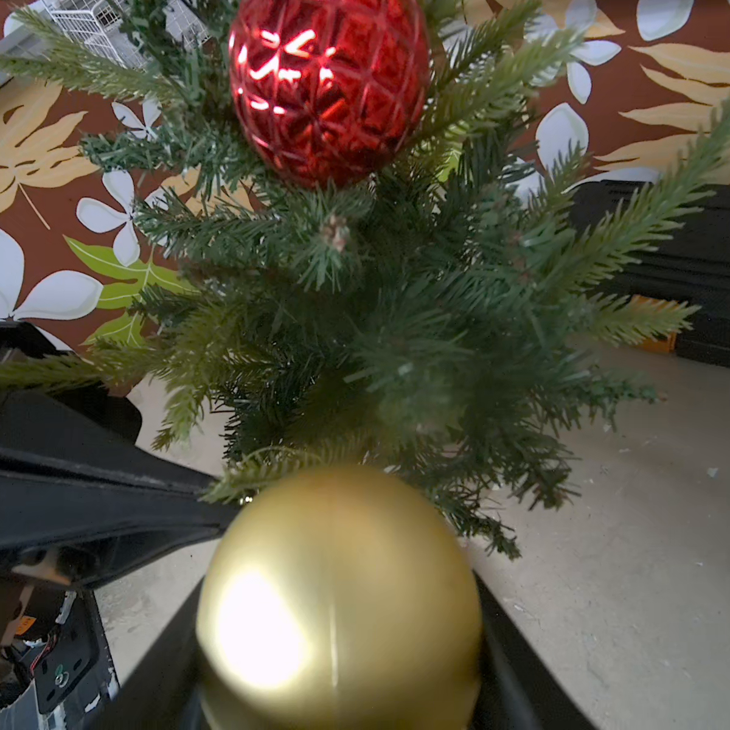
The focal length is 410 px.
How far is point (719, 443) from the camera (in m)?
0.31
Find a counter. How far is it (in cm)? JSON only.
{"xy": [701, 536], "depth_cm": 28.7}
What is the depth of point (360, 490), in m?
0.08
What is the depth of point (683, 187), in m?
0.16
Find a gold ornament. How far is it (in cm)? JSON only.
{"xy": [337, 601], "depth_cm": 6.6}
